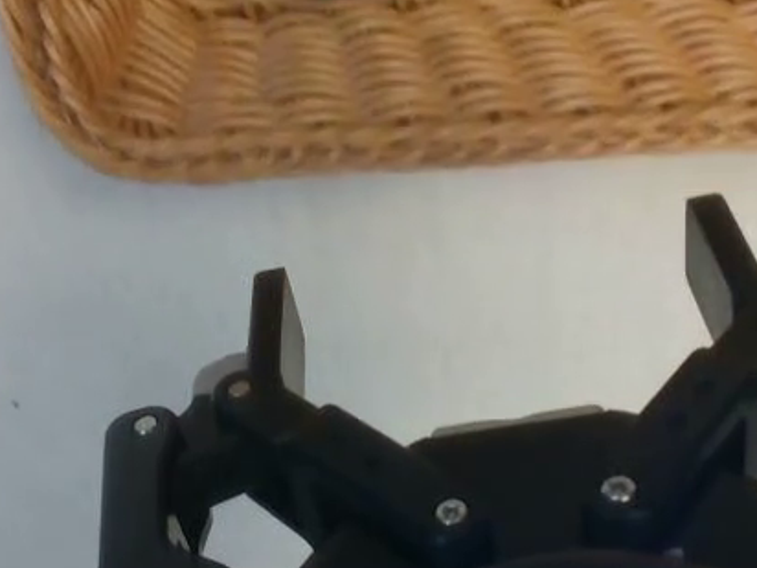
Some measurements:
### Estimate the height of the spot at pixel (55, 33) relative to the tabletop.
6.6 cm

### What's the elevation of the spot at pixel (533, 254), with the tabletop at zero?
0.0 cm

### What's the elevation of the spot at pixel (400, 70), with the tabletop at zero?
3.8 cm

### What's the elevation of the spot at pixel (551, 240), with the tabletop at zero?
0.0 cm

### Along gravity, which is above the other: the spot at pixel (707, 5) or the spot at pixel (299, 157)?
the spot at pixel (299, 157)

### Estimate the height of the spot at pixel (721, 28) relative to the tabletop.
2.7 cm

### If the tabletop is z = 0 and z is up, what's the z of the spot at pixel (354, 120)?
6.0 cm

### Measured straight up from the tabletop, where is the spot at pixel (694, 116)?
6.1 cm

